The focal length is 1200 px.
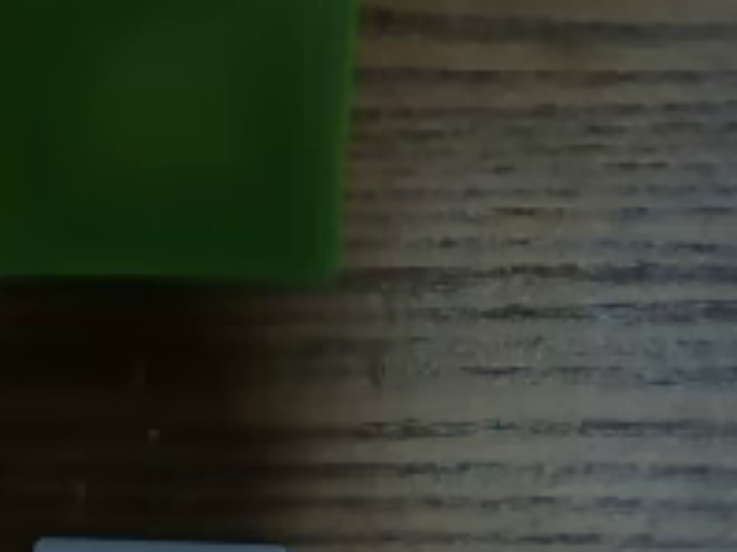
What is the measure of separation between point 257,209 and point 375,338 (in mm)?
32

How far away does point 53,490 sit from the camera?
0.382 ft

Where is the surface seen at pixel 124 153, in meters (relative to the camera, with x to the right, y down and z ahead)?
(-0.018, -0.009, 0.086)

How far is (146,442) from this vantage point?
0.383ft

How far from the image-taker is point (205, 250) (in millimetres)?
89

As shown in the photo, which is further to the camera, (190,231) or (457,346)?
(457,346)

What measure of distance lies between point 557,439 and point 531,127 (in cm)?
3.1

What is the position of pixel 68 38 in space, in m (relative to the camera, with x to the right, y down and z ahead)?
(-0.021, -0.017, 0.084)

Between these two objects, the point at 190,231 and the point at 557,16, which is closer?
the point at 190,231

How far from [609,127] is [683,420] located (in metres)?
0.03

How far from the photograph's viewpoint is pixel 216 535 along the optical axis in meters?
0.12

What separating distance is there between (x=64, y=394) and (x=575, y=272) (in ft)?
0.16

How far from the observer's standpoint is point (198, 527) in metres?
0.12

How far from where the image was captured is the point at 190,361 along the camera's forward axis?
0.12 m

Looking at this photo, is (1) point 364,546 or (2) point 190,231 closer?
(2) point 190,231

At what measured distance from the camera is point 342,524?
4.86 inches

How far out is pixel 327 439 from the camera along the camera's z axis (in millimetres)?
120
